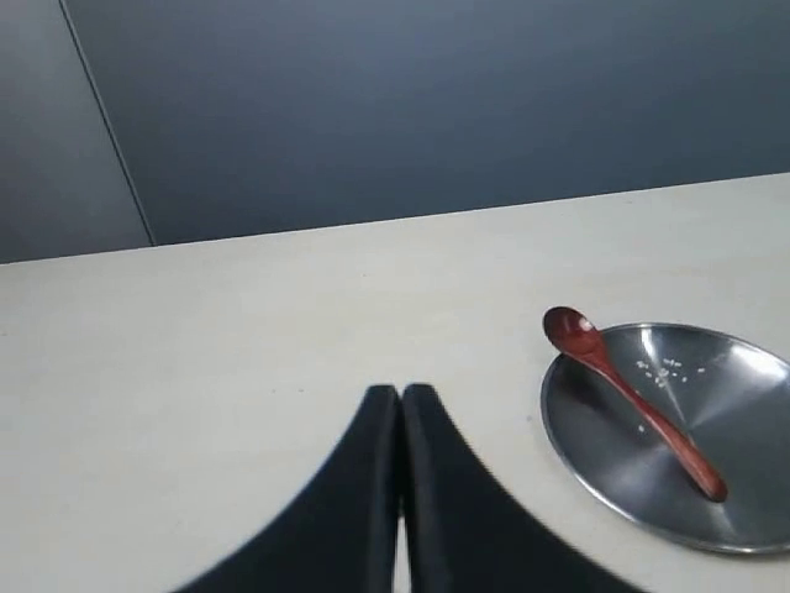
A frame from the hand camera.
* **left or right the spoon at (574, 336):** right
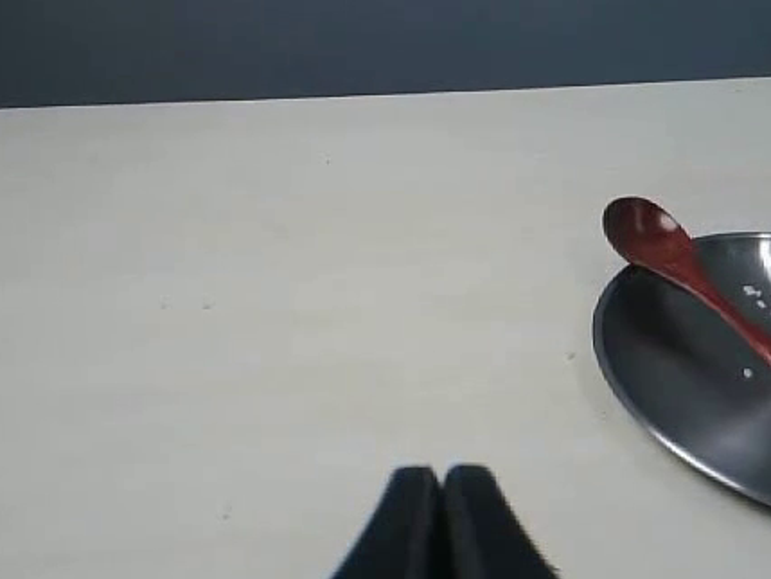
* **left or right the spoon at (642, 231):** right
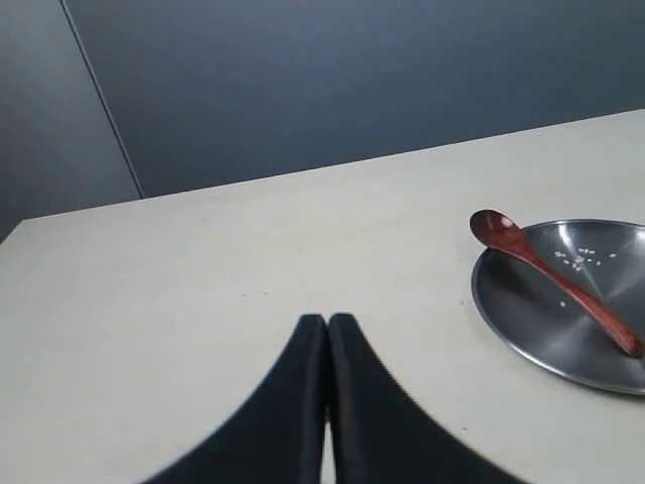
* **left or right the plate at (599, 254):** right
